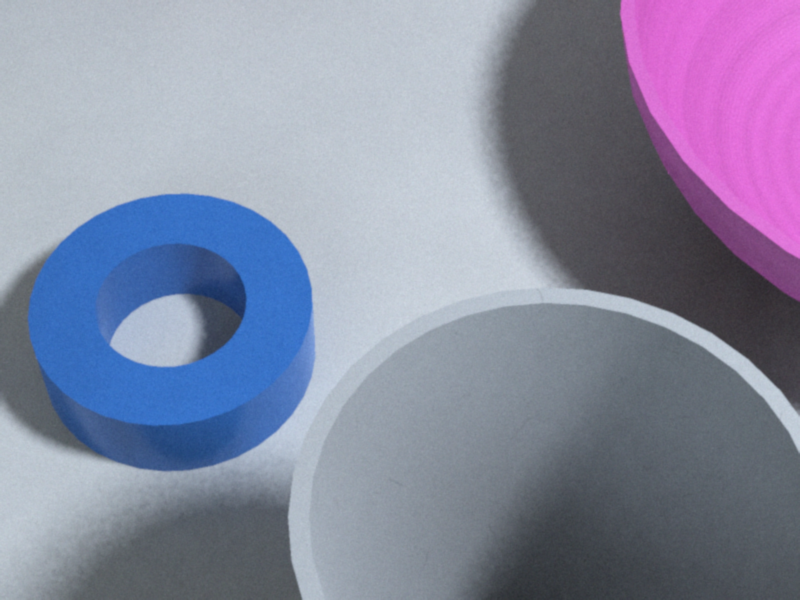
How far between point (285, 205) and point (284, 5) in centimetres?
6.7

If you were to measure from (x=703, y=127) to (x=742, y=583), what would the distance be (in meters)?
0.14

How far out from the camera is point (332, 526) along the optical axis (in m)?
0.24

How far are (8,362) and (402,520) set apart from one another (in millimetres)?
116

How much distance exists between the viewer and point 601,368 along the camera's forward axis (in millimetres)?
260

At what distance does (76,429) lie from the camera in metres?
0.33

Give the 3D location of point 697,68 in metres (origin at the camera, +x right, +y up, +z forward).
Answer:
(0.071, 0.056, 0.379)

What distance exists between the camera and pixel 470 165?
0.38 meters

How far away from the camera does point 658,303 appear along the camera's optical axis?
36.0 centimetres

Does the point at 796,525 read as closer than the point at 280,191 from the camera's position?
Yes

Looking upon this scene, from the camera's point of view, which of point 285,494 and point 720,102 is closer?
point 285,494

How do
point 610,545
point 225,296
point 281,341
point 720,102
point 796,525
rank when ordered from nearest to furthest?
point 796,525
point 610,545
point 281,341
point 225,296
point 720,102

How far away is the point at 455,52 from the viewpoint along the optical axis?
405 millimetres

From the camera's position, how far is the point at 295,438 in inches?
13.32

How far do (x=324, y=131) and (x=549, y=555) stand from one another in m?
0.14

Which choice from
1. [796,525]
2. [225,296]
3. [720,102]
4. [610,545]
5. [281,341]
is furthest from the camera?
[720,102]

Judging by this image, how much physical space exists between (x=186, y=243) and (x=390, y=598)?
9.9 centimetres

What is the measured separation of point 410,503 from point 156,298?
0.354 ft

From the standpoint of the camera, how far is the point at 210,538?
324 millimetres

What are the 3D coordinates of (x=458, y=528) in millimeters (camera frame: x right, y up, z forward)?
(11, -42, 290)

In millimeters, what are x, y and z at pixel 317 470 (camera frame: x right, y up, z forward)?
(-12, -25, 233)

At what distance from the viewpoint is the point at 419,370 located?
0.25 metres

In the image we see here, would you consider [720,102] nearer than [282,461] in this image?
No
